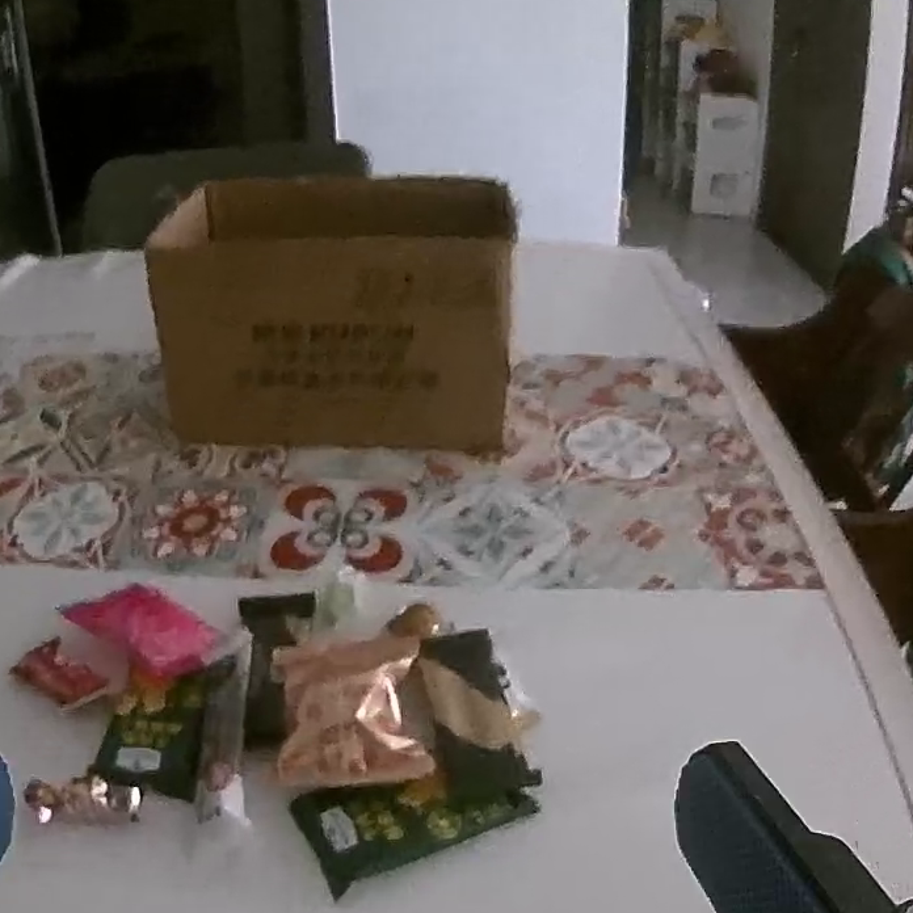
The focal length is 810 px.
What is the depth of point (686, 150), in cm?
334.3
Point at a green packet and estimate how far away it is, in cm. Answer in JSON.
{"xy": [154, 736], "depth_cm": 34.8}
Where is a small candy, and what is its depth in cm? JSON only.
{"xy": [88, 802], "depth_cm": 31.7}
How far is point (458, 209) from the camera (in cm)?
57.3
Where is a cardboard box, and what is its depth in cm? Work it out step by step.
Position in the image: (322, 310)
Edge pixels: (152, 305), (510, 316)
Size in pixels = sqrt((510 - 152)^2 + (316 - 305)^2) = 358 px
Physical size: about 22.6 cm
Depth = focal length * physical size / size in pixels = 810 * 22.6 / 358 = 51.1 cm
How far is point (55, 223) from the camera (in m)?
1.84
